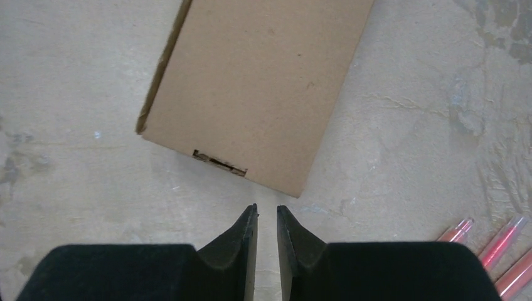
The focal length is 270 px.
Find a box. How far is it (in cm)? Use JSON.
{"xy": [257, 56], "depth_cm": 14.2}
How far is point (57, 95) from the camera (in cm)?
19.5
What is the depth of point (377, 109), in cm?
19.4
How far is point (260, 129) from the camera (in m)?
0.142
